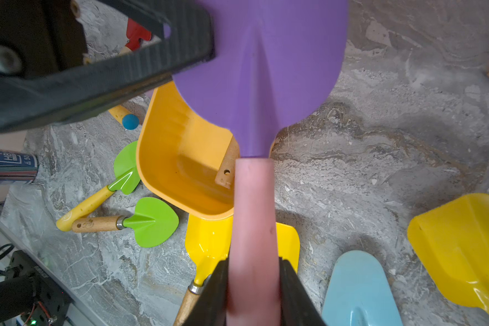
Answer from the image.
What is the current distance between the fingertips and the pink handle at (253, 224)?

About 0.036 m.

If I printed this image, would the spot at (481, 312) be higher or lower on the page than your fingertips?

Lower.

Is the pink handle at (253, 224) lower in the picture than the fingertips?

No.

